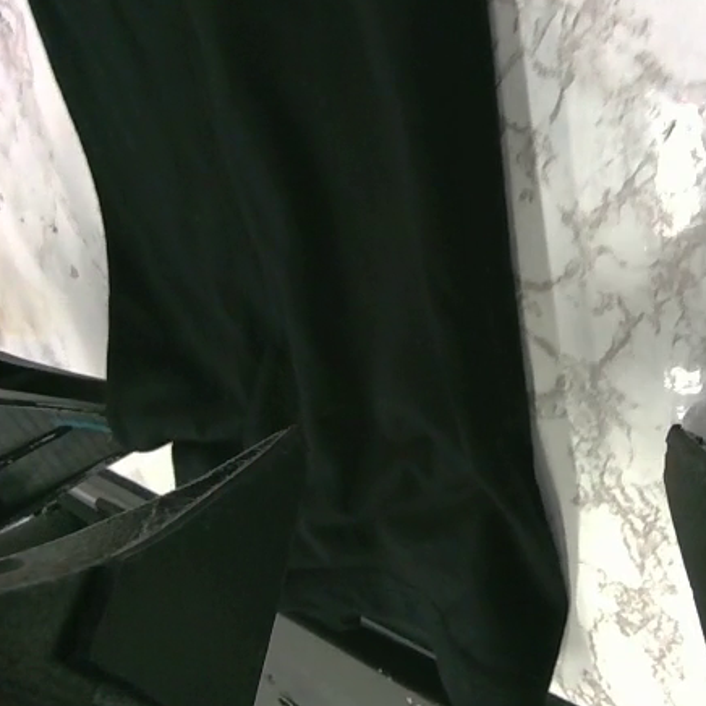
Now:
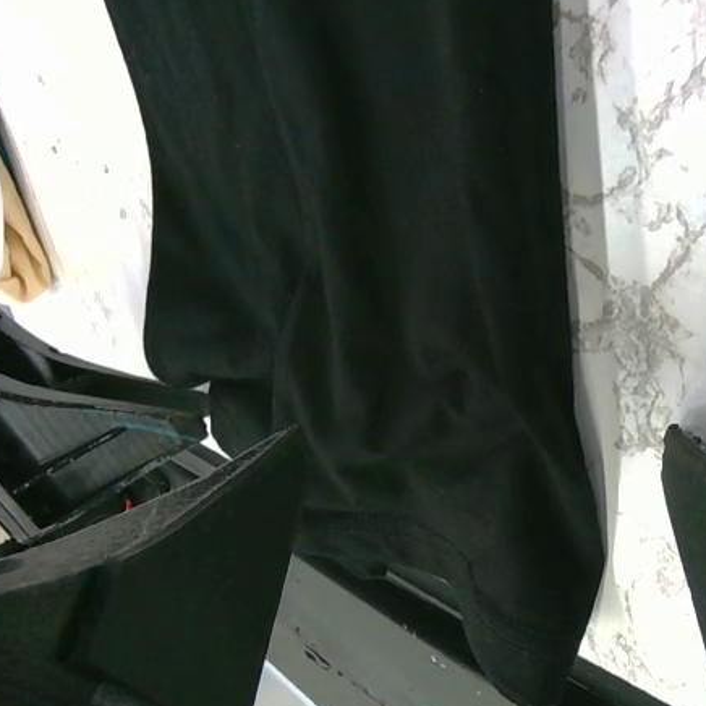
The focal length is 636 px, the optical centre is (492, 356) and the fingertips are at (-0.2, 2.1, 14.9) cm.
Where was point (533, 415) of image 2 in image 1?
[495, 478]
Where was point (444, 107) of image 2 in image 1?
[403, 200]
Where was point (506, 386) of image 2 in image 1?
[469, 451]
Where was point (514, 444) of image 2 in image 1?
[478, 504]
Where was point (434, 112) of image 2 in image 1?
[393, 203]
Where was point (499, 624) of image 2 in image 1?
[473, 671]
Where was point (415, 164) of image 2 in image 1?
[376, 247]
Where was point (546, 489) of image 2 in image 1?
[512, 544]
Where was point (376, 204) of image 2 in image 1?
[340, 282]
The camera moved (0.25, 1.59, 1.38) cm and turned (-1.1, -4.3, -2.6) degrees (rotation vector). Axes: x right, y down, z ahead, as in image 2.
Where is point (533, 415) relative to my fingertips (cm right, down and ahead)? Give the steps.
Match in image 1: (495, 478)
Lens distortion: small
With the camera's turn undone = (495, 478) rotated by (1.1, 4.3, 2.6) degrees = (537, 467)
Parallax in y = 467 - 415 = 52 px
Pixels from centre = 467 - 356 = 111 px
Depth = (focal length × move down - pixels from centre × move ahead) / parallax = (636 × 1.59 - 111 × 1.38) / 52 = (1011.24 - 153.18) / 52 = 858.06 / 52 = 16.5 cm
Right of the camera = (x - centre x) × depth / focal length = (533 - 492) × 16.5 / 636 = 1.1 cm
Down from the camera = (y - centre y) × depth / focal length = (415 - 356) × 16.5 / 636 = 1.5 cm
Offset = (right, down, depth) - fingertips = (1.1, 1.5, 16.5) - (-0.2, 2.1, 14.9) = (1.3, -0.6, 1.6) cm
If I closed now, would that point be between the fingertips? maybe
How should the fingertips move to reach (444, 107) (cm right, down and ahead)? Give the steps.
Match in image 1: (403, 200)
Lens distortion: small
With the camera's turn undone = (403, 200) rotated by (1.1, 4.3, 2.6) degrees = (458, 185)
Parallax in y = 185 - 107 = 78 px
Pixels from centre = 185 - 356 = -171 px
Depth = (focal length × move down - pixels from centre × move ahead) / parallax = (636 × 1.59 - (-171) × 1.38) / 78 = (1011.24 - (-235.98)) / 78 = 1247.22 / 78 = 16.0 cm
Right of the camera = (x - centre x) × depth / focal length = (444 - 492) × 16.0 / 636 = -1.2 cm
Down from the camera = (y - centre y) × depth / focal length = (107 - 356) × 16.0 / 636 = -6.3 cm
Offset = (right, down, depth) - fingertips = (-1.2, -6.3, 16.0) - (-0.2, 2.1, 14.9) = (-1.0, -8.4, 1.1) cm
If I closed now, would that point be between the fingertips? no
